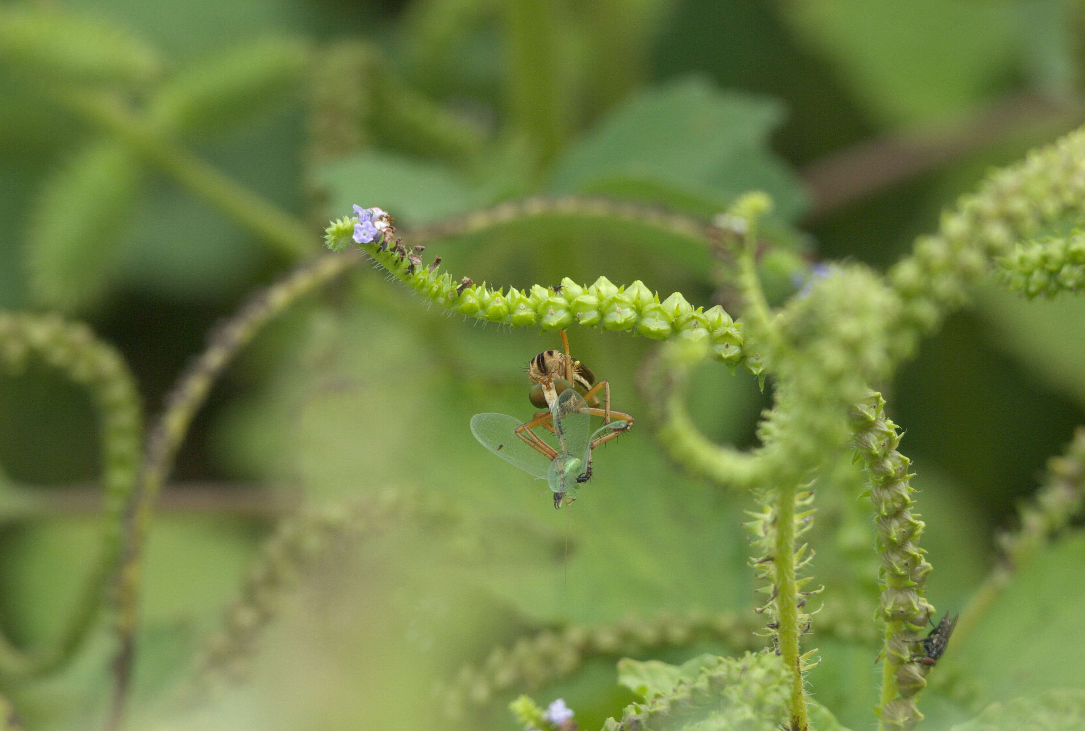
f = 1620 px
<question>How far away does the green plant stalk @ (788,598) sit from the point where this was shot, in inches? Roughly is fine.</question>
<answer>The camera depth at the green plant stalk @ (788,598) is 5 in.</answer>
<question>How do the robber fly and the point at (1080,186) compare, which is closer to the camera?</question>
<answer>Of the robber fly and the point at (1080,186), the camera is closer to the point at (1080,186).</answer>
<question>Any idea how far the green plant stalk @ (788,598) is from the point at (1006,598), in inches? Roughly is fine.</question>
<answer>Straight-line distance, the green plant stalk @ (788,598) to the point at (1006,598): 3 in.</answer>
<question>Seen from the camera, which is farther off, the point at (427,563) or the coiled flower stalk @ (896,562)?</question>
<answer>Of the pair the point at (427,563) and the coiled flower stalk @ (896,562), the one farther out is the point at (427,563).</answer>
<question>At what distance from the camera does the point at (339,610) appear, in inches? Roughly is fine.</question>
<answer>The point at (339,610) appears at a camera distance of 9 in.</answer>
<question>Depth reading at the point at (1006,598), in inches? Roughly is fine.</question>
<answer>In camera coordinates, the point at (1006,598) has a depth of 8 in.</answer>
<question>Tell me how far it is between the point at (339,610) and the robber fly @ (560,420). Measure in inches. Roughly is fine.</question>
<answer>The direct distance between the point at (339,610) and the robber fly @ (560,420) works out to 3 in.</answer>
